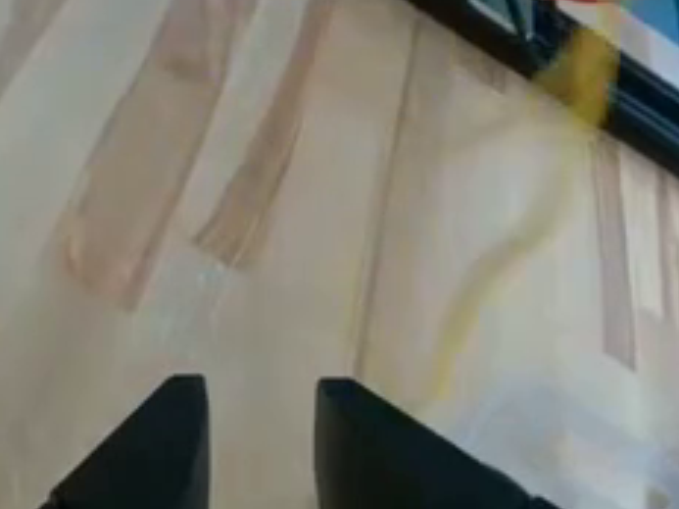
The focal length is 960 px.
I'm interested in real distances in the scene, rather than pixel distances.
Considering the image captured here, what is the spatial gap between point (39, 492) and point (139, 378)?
0.062m

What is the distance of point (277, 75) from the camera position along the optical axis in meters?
0.504

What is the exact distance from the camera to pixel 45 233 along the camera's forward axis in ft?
1.180

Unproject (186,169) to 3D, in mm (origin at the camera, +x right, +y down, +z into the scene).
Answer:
(-69, -38, 425)

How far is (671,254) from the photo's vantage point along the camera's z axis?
62.7 centimetres

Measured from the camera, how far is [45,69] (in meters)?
0.410

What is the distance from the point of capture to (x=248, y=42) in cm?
50.4

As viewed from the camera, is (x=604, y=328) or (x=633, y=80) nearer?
(x=604, y=328)

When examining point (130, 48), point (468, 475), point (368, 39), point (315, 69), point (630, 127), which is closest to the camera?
point (468, 475)

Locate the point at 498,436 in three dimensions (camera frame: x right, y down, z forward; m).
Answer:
(0.069, 0.082, 0.445)

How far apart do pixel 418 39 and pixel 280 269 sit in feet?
0.780

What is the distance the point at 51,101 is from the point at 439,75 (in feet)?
0.884

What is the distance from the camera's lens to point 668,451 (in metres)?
0.511

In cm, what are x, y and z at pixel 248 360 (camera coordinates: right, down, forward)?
(-3.8, 4.2, 38.4)

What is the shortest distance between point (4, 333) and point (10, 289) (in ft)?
0.062

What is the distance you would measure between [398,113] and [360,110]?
3.0 centimetres

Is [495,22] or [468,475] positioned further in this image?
[495,22]

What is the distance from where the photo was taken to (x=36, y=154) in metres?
0.379

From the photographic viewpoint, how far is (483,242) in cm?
52.3

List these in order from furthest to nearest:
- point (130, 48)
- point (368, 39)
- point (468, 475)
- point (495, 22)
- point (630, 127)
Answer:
point (630, 127)
point (495, 22)
point (368, 39)
point (130, 48)
point (468, 475)

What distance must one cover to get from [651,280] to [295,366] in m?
0.282

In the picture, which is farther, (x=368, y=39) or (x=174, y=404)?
(x=368, y=39)

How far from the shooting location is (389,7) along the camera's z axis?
60.9 cm
